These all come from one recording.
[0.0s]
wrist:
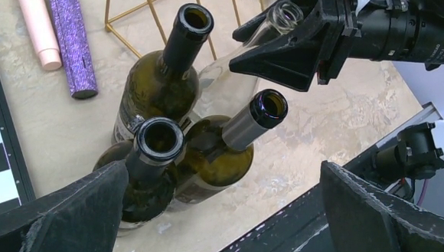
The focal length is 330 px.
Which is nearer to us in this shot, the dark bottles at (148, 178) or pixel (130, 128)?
the dark bottles at (148, 178)
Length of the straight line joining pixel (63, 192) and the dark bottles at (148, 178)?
13.1 centimetres
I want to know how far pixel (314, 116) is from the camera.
64.9 centimetres
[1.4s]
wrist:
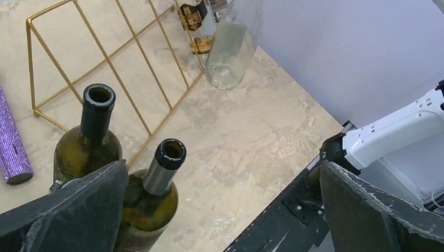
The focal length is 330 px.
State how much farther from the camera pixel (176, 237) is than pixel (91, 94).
24.5 centimetres
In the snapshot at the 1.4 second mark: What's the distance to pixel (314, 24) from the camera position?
88.3 centimetres
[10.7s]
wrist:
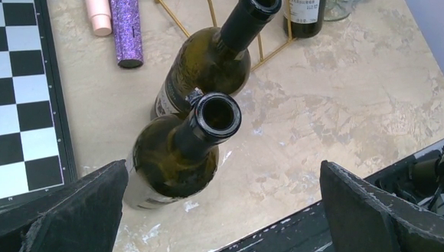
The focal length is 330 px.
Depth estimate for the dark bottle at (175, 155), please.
25.1 centimetres
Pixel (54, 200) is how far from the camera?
9.8 centimetres
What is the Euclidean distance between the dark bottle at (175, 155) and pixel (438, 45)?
81.2 centimetres
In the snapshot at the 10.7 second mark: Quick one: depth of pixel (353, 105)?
62.9 centimetres
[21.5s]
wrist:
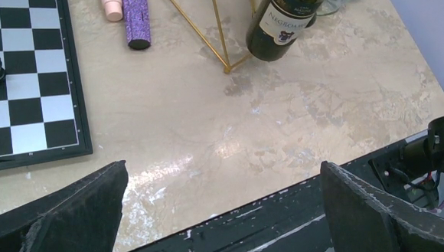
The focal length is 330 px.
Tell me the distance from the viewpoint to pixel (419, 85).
77.3 centimetres
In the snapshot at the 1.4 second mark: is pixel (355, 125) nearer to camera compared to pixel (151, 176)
no
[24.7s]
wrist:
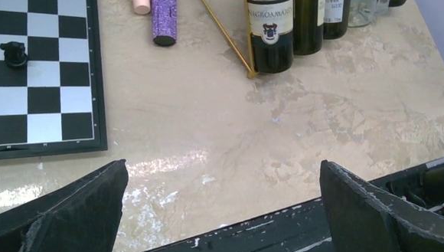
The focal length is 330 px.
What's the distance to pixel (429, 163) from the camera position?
66.0 centimetres
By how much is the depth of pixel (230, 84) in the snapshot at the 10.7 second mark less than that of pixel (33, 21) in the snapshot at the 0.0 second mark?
16.2 centimetres
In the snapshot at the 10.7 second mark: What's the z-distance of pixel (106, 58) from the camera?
48.1 centimetres
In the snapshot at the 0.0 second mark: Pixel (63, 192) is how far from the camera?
10.5 centimetres
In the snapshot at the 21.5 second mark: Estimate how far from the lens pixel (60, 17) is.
48.6 centimetres
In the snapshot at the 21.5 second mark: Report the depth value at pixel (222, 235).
47.2 centimetres
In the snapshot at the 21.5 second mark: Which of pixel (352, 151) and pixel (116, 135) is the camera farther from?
pixel (352, 151)
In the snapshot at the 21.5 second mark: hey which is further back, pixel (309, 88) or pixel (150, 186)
pixel (309, 88)
